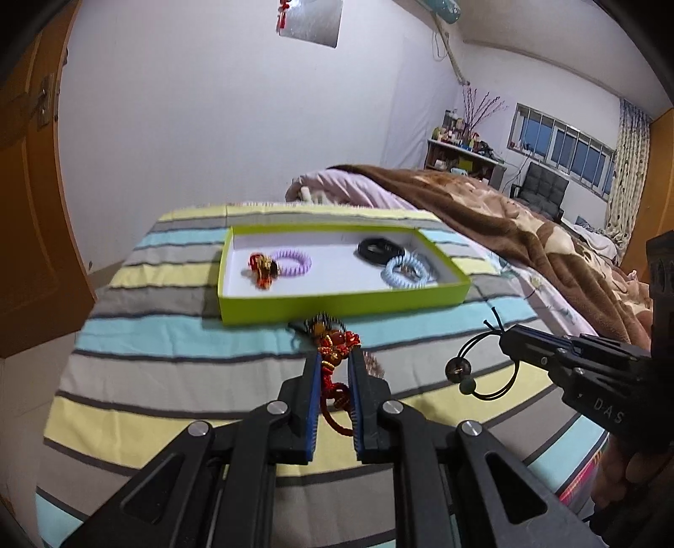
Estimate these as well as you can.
Which is closer: the brown blanket at (527,219), the lime-green box lid at (337,304)?
Answer:
Between the lime-green box lid at (337,304) and the brown blanket at (527,219), the nearer to the camera turns out to be the lime-green box lid.
I wonder if the striped cloth at (169,337) is further away from the camera than the red-gold charm at (262,270).
Answer:
nope
Pick the farther one: the red knotted charm at (335,350) or point (513,166).
Answer:
Of the red knotted charm at (335,350) and point (513,166), the more remote from the camera is point (513,166).
Not the pixel distance, the real one: how far is the red-gold charm at (262,270) from the striped cloth at (169,337)?
Answer:
Between the red-gold charm at (262,270) and the striped cloth at (169,337), the distance is 12.2 cm.
